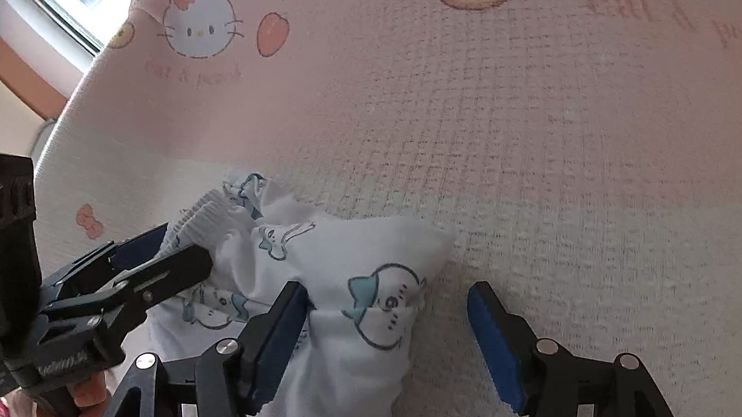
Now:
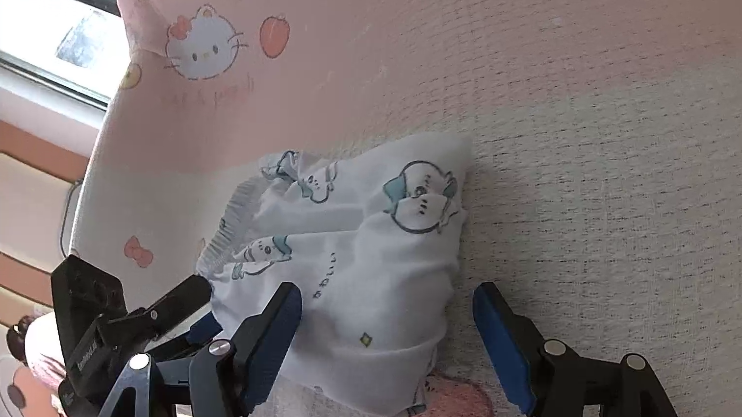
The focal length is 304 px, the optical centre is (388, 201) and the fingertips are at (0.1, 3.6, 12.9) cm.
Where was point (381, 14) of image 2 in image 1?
[386, 48]
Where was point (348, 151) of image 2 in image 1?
[318, 193]
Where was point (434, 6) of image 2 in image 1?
[444, 56]
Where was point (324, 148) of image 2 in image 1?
[294, 176]
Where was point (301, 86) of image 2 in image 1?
[286, 98]
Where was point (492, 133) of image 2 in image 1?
[471, 223]
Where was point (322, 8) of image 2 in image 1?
[328, 21]
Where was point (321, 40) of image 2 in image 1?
[318, 55]
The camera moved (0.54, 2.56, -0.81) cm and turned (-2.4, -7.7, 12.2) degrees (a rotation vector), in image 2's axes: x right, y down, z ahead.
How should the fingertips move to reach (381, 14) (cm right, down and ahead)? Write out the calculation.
Match in image 1: (386, 48)
Lens distortion: too large to triangulate
Depth by eye: about 20.0 cm
Right of the camera: about -0.6 cm
Down from the camera: about -14.2 cm
Offset = (right, down, depth) - fingertips = (-0.6, -14.2, 20.0) - (0.1, 3.6, 12.9) = (-0.7, -17.8, 7.1) cm
Would closing now pinch that exact spot? no
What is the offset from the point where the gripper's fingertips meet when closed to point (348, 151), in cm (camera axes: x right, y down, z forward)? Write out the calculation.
Match in image 1: (318, 193)
Lens distortion: small
Corrected for the turn = (318, 193) rotated by (2.4, 7.7, -12.2) degrees = (358, 191)
Parallax in y = 191 - 151 = 40 px
Pixels from centre = 191 - 201 = -10 px
Depth = (focal length * move down - pixels from centre * move ahead) / parallax = (304 * 2.56 - (-10) * (-0.81)) / 40 = (778.24 - 8.1) / 40 = 770.14 / 40 = 19.3 cm
Right of the camera = (x - centre x) * depth / focal length = (348 - 388) * 19.3 / 304 = -2.5 cm
Down from the camera = (y - centre y) * depth / focal length = (151 - 201) * 19.3 / 304 = -3.2 cm
Offset = (right, down, depth) - fingertips = (-2.5, -3.2, 19.3) - (0.1, 3.6, 12.9) = (-2.6, -6.8, 6.4) cm
Would closing now pinch that exact spot? no
